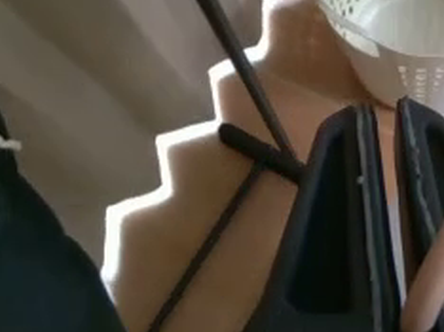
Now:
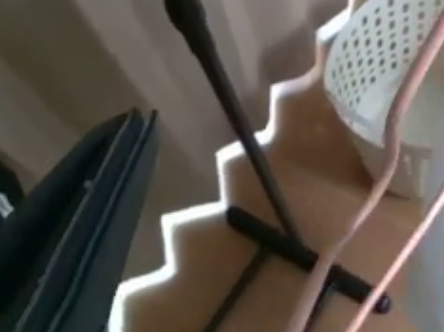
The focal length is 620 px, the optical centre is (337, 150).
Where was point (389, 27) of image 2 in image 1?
out of view
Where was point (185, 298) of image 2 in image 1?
[181, 218]
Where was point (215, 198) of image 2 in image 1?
[209, 116]
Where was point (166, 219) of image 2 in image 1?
[160, 139]
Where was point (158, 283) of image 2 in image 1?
[155, 204]
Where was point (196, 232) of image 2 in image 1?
[190, 151]
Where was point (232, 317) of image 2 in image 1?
[229, 235]
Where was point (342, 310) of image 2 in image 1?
hidden
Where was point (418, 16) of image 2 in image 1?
out of view
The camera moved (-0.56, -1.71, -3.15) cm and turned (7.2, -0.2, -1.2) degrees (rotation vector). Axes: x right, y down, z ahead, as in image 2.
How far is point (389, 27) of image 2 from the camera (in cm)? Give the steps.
In image 1: out of view, so can't triangulate
Estimated depth ≈ 129.1 cm
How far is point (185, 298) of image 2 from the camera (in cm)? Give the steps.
In image 1: (181, 218)
Lens distortion: small
Without the rotation = (181, 218) rotated by (-7.2, 0.2, 1.2) degrees = (178, 295)
Parallax in x = 178 − 185 = -7 px, too small to triangulate
Estimated depth ≈ 132.3 cm
